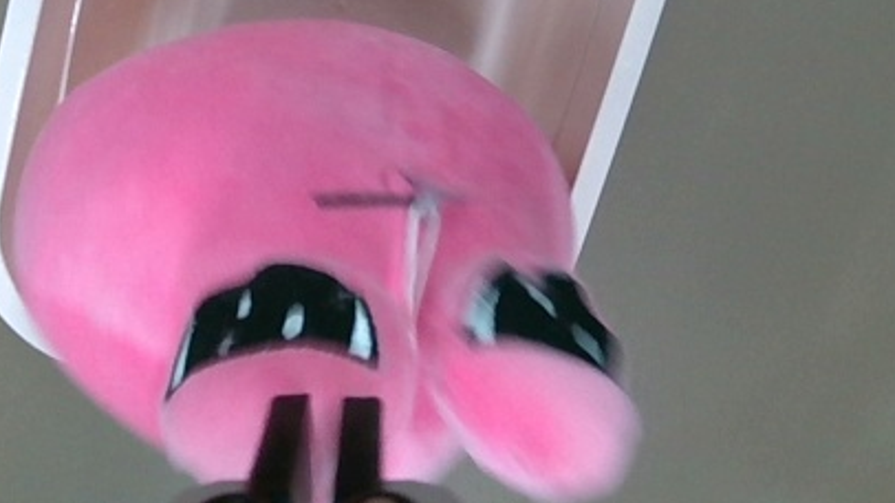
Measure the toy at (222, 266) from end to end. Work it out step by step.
Physical size ~ 14.2 cm
Edges: (16, 272), (572, 257)
Size in the image = sqrt((572 - 16)**2 + (272 - 257)**2) = 556 px
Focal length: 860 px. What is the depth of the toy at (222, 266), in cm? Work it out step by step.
Depth = focal length * physical size / size in the image = 860 * 14.2 / 556 = 22.0 cm
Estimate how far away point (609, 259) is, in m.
0.492
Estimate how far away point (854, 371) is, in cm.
50.9
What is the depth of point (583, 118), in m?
0.347
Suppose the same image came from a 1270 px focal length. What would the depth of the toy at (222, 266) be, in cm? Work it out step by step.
Depth = focal length * physical size / size in the image = 1270 * 14.2 / 556 = 32.4 cm
